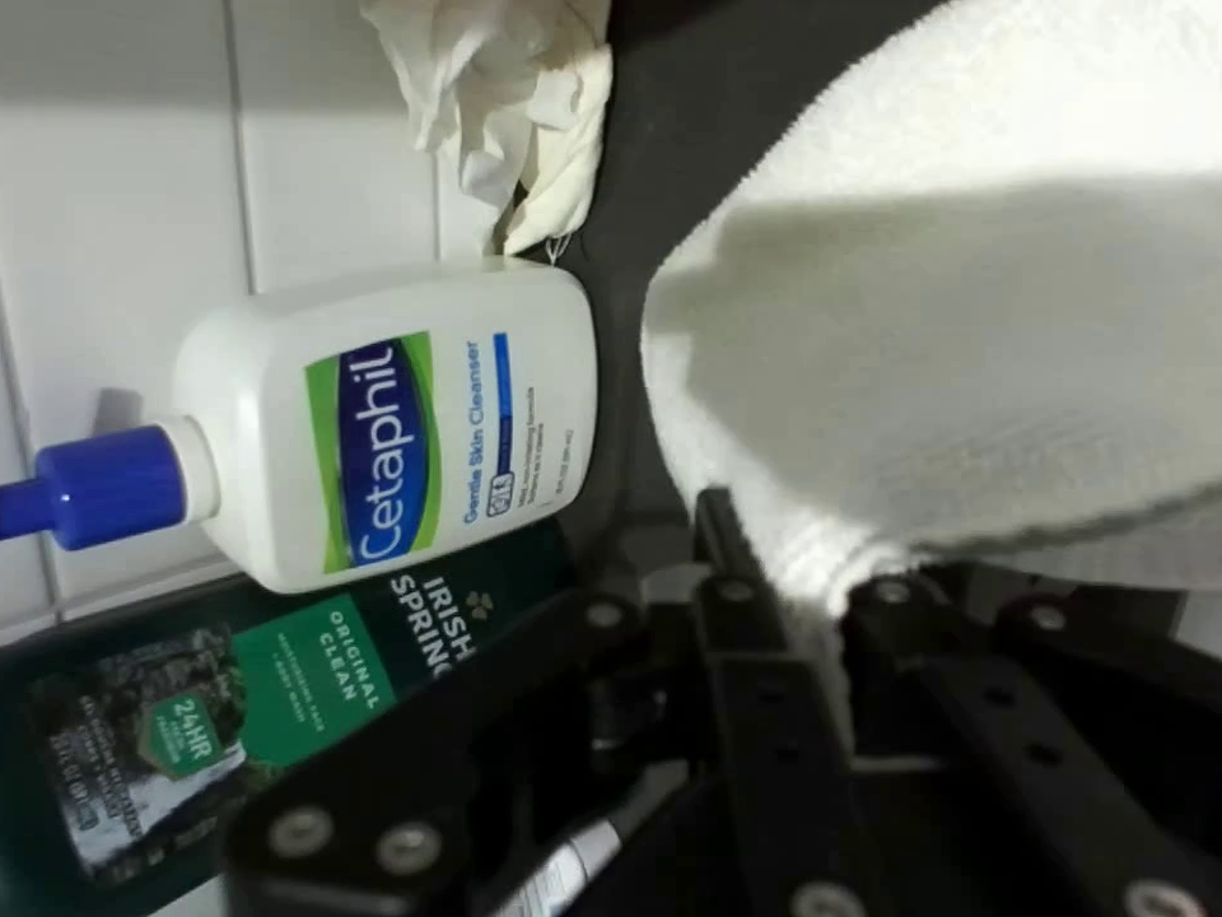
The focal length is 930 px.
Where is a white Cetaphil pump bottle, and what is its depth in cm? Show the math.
Location: (376, 437)
Edge pixels: (251, 302), (313, 588)
Size in pixels = sqrt((313 - 251)^2 + (588 - 302)^2) = 293 px
Real size ≈ 9.2 cm
Distance = focal length * real size / size in pixels = 930 * 9.2 / 293 = 29.2 cm
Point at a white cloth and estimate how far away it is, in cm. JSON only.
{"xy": [500, 61], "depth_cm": 28.6}
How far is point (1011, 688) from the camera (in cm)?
9.9
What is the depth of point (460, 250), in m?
0.358
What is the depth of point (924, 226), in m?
0.142
